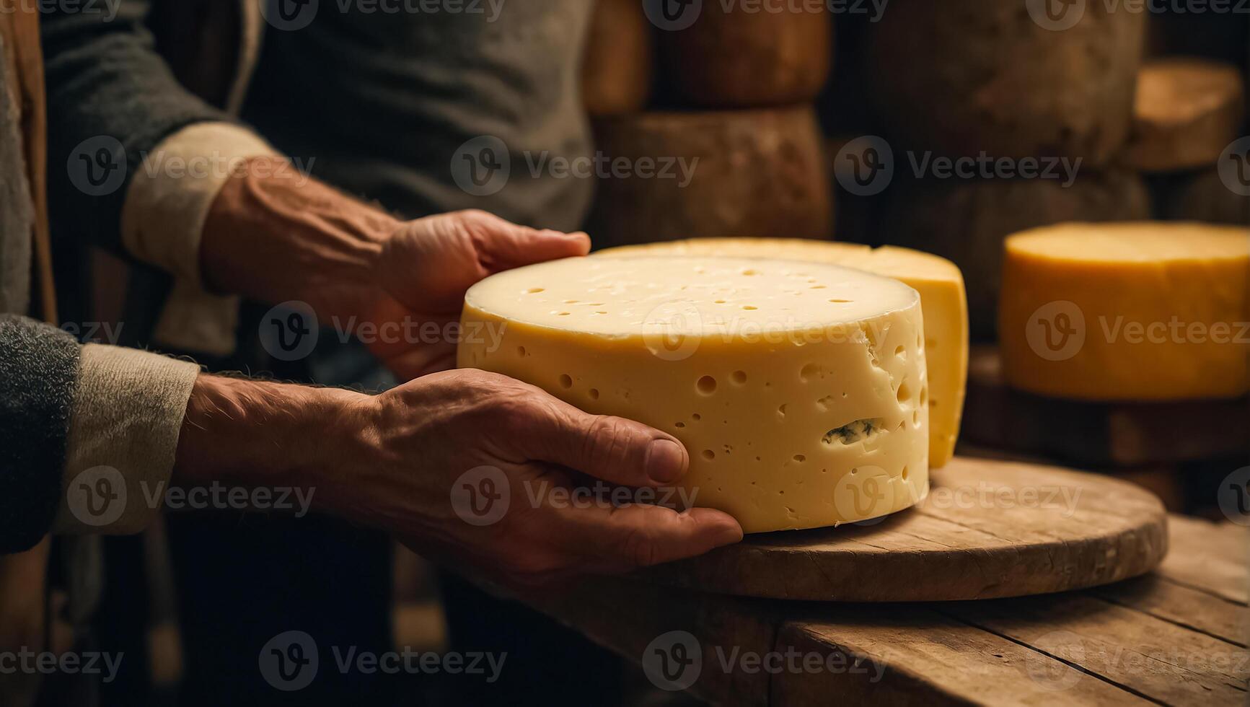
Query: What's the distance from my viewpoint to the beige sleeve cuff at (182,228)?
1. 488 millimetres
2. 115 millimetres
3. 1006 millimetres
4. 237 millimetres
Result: 3. 1006 millimetres
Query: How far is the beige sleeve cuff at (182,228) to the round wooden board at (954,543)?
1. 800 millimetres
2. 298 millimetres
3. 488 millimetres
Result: 3. 488 millimetres
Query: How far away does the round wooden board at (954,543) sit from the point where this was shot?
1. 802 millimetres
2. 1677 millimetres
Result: 1. 802 millimetres
